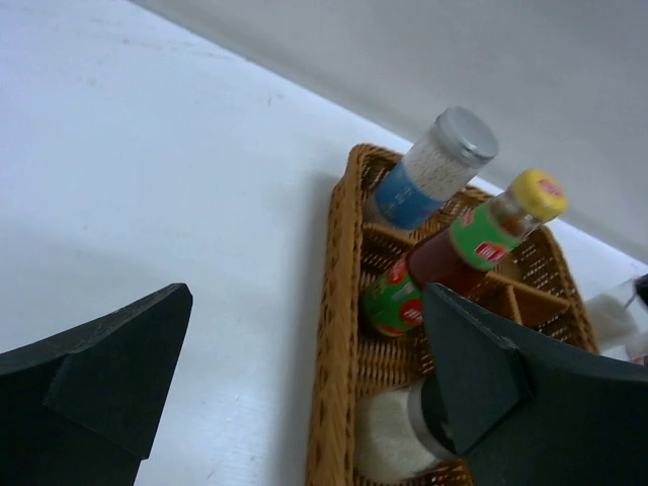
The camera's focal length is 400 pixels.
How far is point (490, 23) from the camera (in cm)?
48.3
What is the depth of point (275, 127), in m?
0.479
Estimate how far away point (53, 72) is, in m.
0.381
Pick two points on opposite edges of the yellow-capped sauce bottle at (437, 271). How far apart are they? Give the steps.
Real size ~ 18.4 cm
Edge pixels: (363, 322), (561, 188)
Size in the image = sqrt((561 - 363)**2 + (322 - 188)**2) = 239 px
